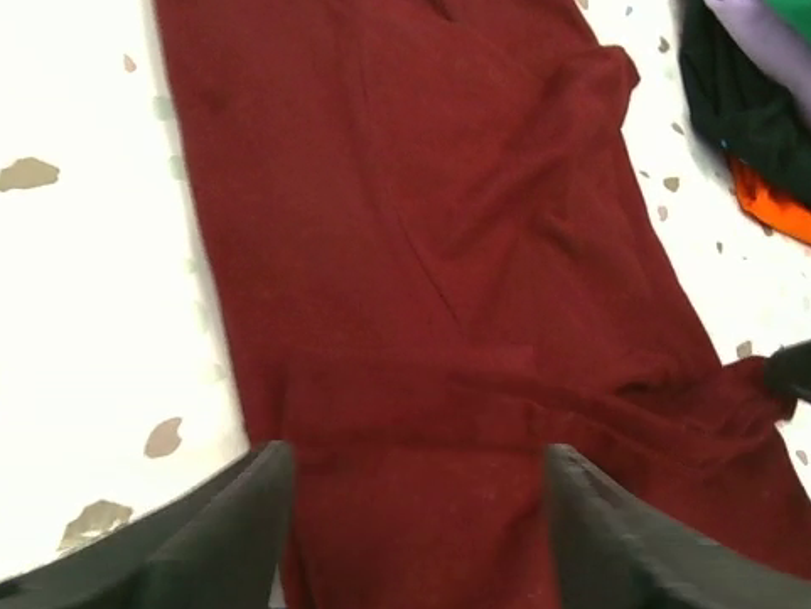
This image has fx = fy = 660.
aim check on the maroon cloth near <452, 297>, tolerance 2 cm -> no
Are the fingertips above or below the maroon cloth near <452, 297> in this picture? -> below
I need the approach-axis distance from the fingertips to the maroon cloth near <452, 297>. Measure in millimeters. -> 103
